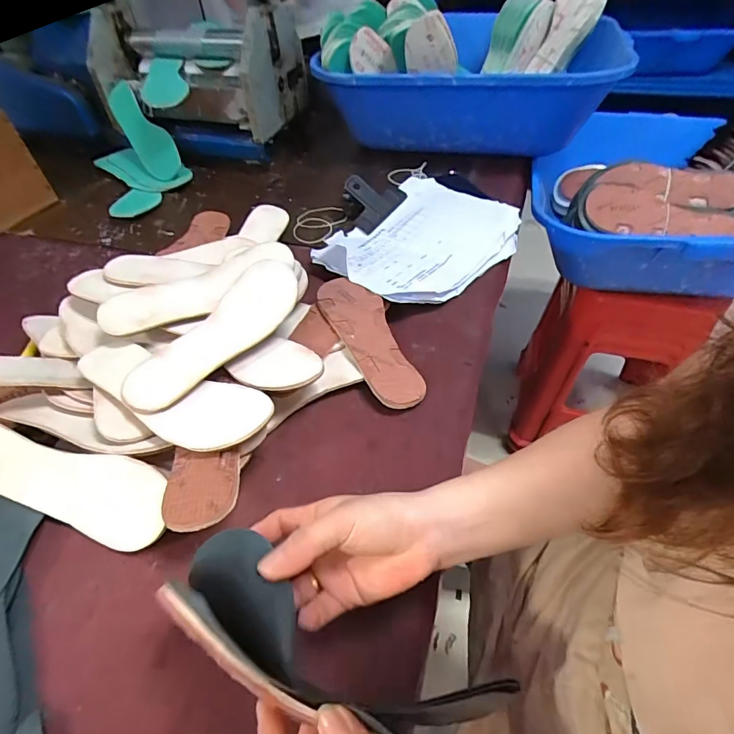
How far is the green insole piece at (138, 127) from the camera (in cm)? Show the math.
Opposite edges: (116, 84), (174, 177)
Real size ≈ 22.0 cm
Size in the image = √((174 − 116)² + (177 − 84)²) = 110 px
Focal length ≈ 450 px
Distance from the camera = focal length × real size ÷ size in the image = 450 × 22.0 ÷ 110 = 90.0 cm
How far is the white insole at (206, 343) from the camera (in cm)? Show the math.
Opposite edges: (132, 408), (293, 264)
Real size ≈ 23.9 cm
Size in the image = √((293 − 132)² + (408 − 264)²) = 216 px
Distance from the camera = focal length × real size ÷ size in the image = 450 × 23.9 ÷ 216 = 49.8 cm
